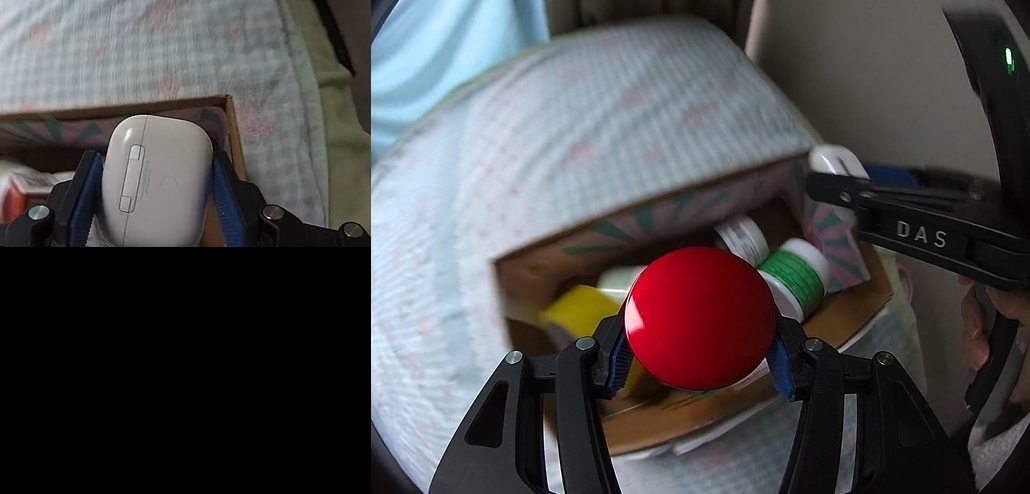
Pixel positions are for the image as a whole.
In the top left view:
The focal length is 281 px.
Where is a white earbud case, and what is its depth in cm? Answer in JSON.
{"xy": [157, 189], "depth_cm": 10.0}
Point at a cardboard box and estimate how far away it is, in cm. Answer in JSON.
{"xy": [233, 137], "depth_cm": 17.3}
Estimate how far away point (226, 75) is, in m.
0.291
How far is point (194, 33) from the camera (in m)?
0.319
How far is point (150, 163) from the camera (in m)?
0.105
